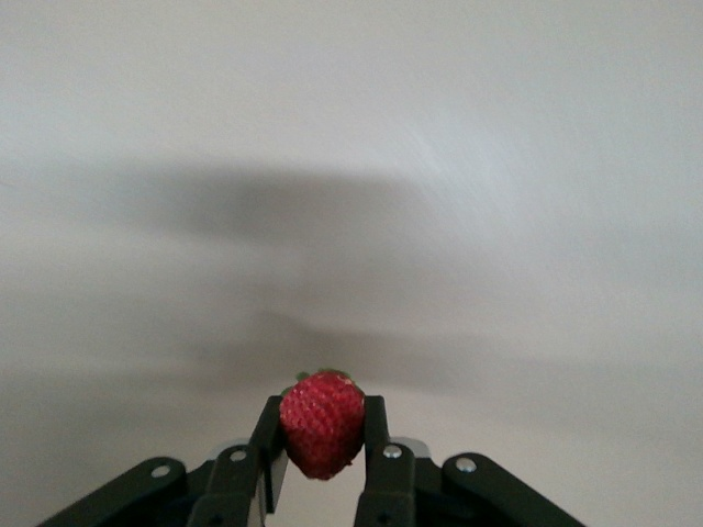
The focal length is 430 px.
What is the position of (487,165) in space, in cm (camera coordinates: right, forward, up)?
(6.4, 20.4, 4.8)

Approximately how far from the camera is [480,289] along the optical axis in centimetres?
21.5

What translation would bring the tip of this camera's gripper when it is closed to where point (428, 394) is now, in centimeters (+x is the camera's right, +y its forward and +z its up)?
(5.1, 6.3, -0.9)

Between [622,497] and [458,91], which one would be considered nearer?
[458,91]

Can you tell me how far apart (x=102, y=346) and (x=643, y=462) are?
11.84 inches

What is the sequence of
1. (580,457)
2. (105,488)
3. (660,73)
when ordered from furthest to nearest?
1. (580,457)
2. (660,73)
3. (105,488)

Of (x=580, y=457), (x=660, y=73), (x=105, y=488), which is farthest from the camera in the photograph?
(x=580, y=457)

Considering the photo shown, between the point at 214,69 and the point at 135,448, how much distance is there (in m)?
0.209

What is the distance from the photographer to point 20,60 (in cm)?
20.2

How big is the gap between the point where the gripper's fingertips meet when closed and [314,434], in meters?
0.035

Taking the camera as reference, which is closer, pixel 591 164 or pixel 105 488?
pixel 105 488

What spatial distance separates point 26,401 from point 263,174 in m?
0.186

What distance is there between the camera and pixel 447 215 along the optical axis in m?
0.209

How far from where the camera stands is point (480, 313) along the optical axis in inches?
8.56

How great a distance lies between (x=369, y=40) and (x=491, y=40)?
56 millimetres

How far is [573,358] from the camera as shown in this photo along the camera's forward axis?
220mm

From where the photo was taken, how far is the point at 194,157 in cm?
20.8

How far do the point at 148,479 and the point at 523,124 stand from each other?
201 mm

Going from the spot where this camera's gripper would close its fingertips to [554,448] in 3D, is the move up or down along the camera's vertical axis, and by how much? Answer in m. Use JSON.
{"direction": "down", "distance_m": 0.040}

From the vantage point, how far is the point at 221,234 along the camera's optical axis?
21.4 centimetres

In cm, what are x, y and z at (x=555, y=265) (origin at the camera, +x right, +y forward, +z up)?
(10.0, 21.1, 0.0)

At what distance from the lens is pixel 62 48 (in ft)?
0.658

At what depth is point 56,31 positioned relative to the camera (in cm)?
19.9

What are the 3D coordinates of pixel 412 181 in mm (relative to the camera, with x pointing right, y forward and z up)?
(28, 206, 41)

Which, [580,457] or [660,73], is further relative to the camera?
[580,457]

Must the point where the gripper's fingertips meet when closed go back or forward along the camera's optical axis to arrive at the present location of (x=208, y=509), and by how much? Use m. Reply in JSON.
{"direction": "back", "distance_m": 0.075}

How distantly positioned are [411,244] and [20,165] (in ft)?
0.656
